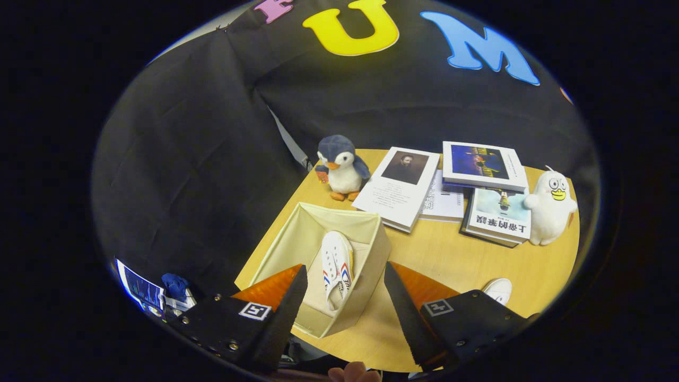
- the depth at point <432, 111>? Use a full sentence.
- Point <432, 111> is at a depth of 47.1 cm.
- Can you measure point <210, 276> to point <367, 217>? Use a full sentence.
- The direct distance between point <210, 276> and point <367, 217> works out to 104.8 cm.
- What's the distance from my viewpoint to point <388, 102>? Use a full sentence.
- The range from the camera to point <388, 102> is 53.0 cm.
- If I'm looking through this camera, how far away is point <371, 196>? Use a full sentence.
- The depth of point <371, 196> is 44.7 cm.
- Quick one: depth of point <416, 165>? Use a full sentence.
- From the viewpoint of this photo, point <416, 165> is 46.3 cm away.
